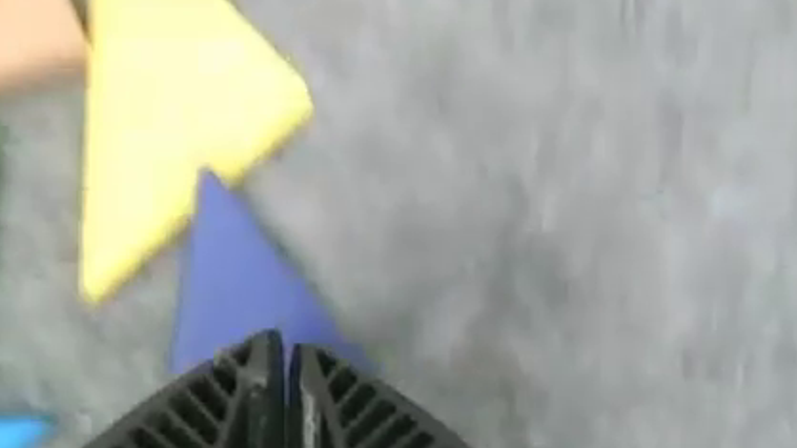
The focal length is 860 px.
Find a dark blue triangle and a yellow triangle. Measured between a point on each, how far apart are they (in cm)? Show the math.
Dark blue triangle: pixel (241, 288), depth ≈ 17.3 cm
Yellow triangle: pixel (189, 92), depth ≈ 18.5 cm
Gap in the image plane ≈ 4.3 cm
Depth gap = 18.5 - 17.3 = 1.2 cm
Straight-line distance = √(gap in the image plane² + depth gap²) = √(4.3² + 1.2²) = 4.5 cm
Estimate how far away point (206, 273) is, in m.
0.172
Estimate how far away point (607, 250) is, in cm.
21.7
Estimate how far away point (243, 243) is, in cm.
17.4
